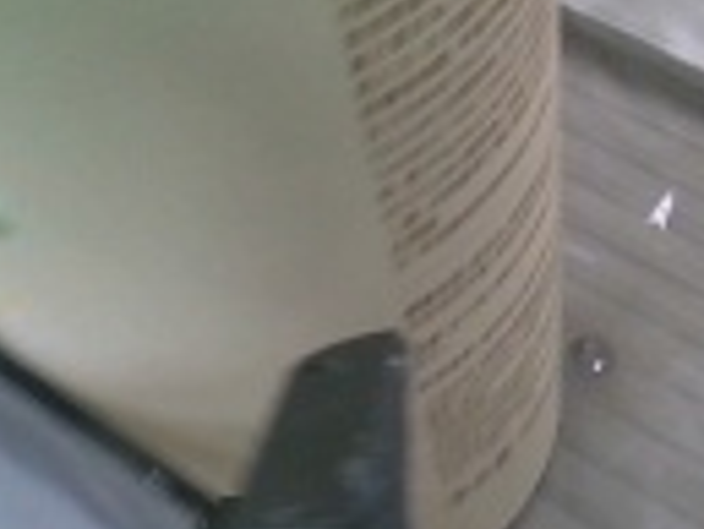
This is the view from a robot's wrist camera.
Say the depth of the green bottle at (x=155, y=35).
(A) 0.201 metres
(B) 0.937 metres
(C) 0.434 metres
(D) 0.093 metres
D
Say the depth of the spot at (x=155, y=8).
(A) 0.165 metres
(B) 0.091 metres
B
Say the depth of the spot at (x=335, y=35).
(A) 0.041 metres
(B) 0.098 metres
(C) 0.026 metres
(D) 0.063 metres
B
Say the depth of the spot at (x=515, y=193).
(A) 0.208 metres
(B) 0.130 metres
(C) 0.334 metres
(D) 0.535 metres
B
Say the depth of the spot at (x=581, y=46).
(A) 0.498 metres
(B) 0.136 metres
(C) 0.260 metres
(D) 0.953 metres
C
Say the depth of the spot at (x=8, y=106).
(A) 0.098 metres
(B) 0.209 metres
A
